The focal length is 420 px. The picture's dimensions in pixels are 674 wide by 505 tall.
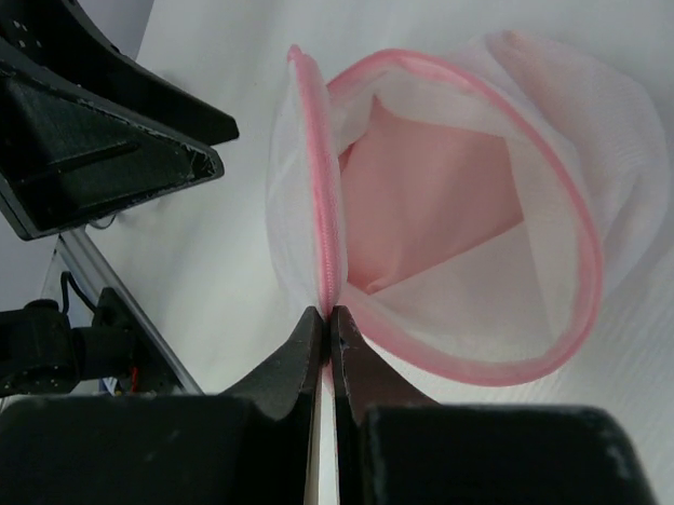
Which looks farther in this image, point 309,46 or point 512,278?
point 309,46

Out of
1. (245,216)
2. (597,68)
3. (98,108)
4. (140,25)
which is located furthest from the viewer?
(140,25)

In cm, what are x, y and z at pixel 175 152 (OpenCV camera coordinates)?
(-7.0, -4.3, 18.2)

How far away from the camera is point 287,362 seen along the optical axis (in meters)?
0.09

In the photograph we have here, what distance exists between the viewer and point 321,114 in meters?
0.13

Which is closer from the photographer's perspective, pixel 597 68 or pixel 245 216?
pixel 597 68

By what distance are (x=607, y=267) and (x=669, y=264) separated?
0.03 metres

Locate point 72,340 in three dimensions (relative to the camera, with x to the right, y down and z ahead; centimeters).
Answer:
(-28.9, 9.6, 45.8)

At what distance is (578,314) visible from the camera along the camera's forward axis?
0.759 feet

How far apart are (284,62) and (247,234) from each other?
6.46 inches

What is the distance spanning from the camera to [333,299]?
13.1cm

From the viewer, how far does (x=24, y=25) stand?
207 mm

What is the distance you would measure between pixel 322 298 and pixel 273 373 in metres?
0.05

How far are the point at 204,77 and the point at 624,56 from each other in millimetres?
401

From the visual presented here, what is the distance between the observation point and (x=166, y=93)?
24.4cm

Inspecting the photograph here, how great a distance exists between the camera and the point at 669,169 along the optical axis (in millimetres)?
210

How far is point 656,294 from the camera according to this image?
0.21 meters

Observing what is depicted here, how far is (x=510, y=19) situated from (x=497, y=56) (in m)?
0.03

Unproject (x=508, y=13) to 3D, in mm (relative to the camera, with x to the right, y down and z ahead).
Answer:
(108, -151, 266)

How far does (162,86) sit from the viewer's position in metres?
0.24

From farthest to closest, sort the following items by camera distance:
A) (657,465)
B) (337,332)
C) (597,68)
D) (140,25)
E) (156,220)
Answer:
(140,25) → (156,220) → (597,68) → (657,465) → (337,332)

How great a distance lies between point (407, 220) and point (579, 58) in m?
0.14

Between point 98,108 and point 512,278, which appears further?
point 512,278
